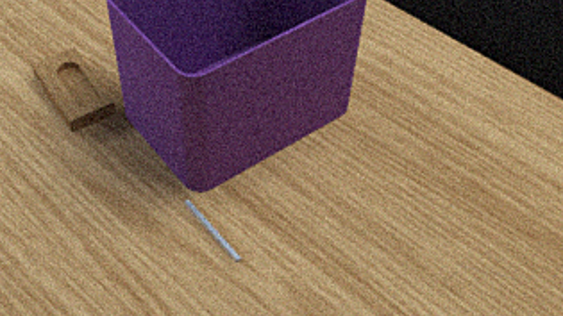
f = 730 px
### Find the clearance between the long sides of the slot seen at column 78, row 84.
0.8 inches

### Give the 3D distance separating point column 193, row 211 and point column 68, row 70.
7.8 inches

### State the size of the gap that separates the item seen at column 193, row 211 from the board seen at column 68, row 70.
4.7 inches

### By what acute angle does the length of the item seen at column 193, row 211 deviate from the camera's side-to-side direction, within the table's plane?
51°

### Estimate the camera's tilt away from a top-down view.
40°

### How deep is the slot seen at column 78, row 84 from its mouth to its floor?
0.3 inches

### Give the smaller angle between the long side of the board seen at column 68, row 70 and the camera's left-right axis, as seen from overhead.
56°

